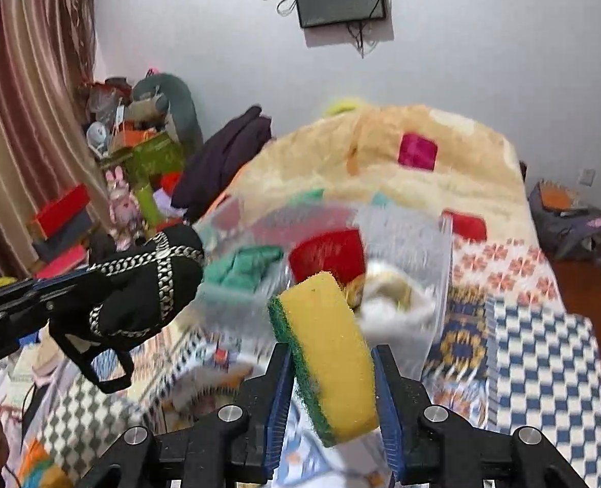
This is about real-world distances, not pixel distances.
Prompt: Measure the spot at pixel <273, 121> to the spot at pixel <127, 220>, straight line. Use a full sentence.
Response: The spot at pixel <127, 220> lies at a distance from the spot at pixel <273, 121> of about 0.939 metres.

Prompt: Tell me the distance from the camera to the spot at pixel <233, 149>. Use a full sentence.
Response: The distance from the camera to the spot at pixel <233, 149> is 0.910 metres.

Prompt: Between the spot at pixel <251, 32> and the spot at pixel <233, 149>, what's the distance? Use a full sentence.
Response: distance from the spot at pixel <251, 32> to the spot at pixel <233, 149> is roughly 0.937 metres

